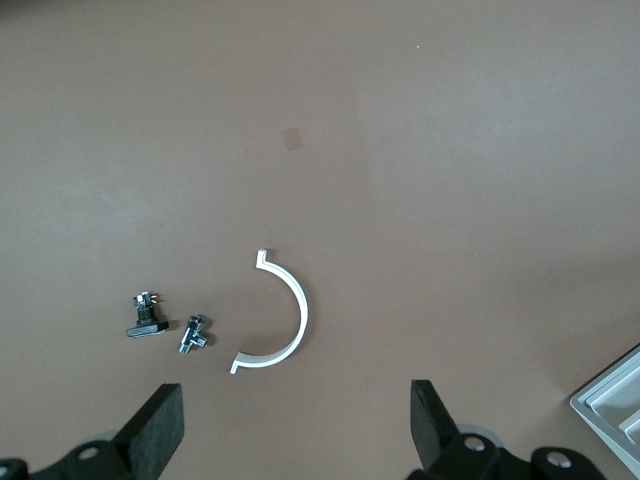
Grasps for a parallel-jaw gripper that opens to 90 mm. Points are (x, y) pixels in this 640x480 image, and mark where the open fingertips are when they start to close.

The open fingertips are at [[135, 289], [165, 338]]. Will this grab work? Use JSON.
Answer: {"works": true}

